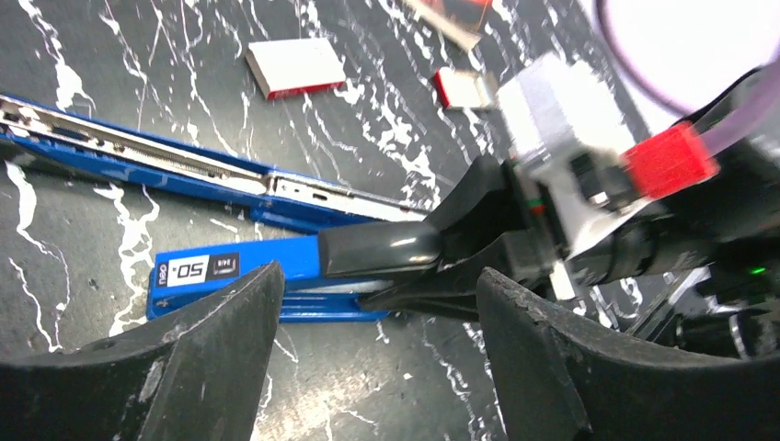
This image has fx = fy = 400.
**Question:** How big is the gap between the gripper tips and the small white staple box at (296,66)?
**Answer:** 213 millimetres

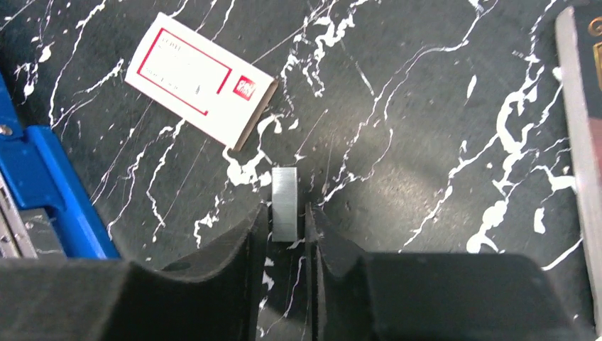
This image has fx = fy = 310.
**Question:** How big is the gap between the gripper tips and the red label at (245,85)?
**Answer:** 62 millimetres

